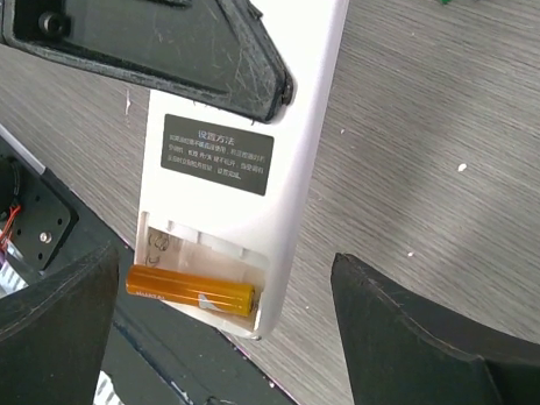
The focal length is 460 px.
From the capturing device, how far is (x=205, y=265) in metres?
0.142

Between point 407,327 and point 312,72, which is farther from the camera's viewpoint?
point 312,72

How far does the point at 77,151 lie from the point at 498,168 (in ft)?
1.143

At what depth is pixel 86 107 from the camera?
1.384ft

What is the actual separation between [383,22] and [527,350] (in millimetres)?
288

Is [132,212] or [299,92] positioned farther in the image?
[132,212]

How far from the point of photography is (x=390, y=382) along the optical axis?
0.097 metres

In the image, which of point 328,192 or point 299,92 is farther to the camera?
point 328,192

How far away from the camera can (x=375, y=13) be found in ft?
1.056

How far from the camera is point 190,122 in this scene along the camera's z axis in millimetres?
132

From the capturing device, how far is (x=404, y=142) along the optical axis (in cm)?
30.5

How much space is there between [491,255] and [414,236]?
44mm

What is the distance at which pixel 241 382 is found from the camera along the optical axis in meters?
0.330

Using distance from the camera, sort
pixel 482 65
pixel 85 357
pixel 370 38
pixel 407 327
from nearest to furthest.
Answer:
pixel 407 327 < pixel 85 357 < pixel 482 65 < pixel 370 38

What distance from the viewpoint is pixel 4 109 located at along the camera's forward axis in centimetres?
47.0

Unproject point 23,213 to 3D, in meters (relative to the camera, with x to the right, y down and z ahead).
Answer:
(-0.242, 0.011, 0.428)

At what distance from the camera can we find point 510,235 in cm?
27.5

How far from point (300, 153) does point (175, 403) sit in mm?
292

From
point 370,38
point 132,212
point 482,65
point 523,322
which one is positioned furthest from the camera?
point 132,212

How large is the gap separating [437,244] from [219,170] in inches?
7.89

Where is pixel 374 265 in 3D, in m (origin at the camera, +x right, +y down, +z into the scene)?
(0.067, 0.041, 0.303)

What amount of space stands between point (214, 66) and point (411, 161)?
21.3 centimetres

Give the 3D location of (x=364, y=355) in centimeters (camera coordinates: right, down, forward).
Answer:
(2.3, 3.8, 11.5)
